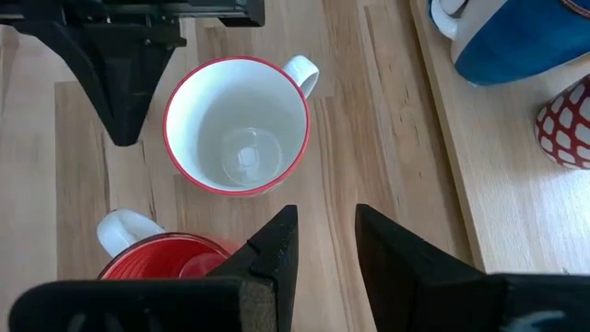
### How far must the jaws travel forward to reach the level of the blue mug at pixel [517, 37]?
10.8 centimetres

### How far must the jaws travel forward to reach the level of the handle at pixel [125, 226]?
5.7 centimetres

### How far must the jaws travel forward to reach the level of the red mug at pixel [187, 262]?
10.6 centimetres

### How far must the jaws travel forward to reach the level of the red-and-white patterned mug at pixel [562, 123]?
12.5 centimetres

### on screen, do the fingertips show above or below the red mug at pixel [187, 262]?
Above

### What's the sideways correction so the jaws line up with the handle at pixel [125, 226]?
Left: 11.5 centimetres

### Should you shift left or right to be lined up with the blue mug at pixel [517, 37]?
Right

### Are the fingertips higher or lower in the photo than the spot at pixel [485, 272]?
Higher

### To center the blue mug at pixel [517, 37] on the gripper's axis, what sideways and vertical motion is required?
Right: 12.6 centimetres and up: 6.7 centimetres

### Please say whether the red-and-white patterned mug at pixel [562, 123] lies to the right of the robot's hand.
Yes

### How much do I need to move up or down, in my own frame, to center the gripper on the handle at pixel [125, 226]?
Down: 3.9 centimetres

